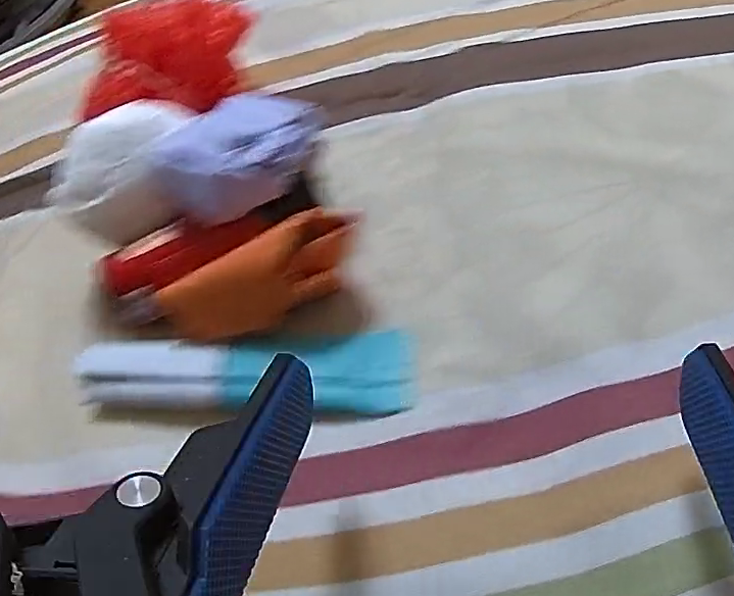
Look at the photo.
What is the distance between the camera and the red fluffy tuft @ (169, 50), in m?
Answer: ~0.201m
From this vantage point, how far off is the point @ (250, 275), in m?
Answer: ~0.153m
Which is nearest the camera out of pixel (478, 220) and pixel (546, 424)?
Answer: pixel (546, 424)
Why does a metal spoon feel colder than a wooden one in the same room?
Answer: Metal conducts heat away from your hand faster than wood does.
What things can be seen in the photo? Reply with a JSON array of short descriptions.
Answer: ["striped cloth", "crinkled bright red item", "white bundle", "pale lavender bundle", "dark red item", "orange folded item", "white and turquoise folded item", "gripper jaws"]
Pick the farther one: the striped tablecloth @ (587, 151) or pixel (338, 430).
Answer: the striped tablecloth @ (587, 151)
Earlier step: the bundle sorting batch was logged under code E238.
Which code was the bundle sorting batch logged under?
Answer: E238
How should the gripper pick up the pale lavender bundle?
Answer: Pinch it gently and lift slowly.
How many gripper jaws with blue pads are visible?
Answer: There are two gripper jaws with blue pads.
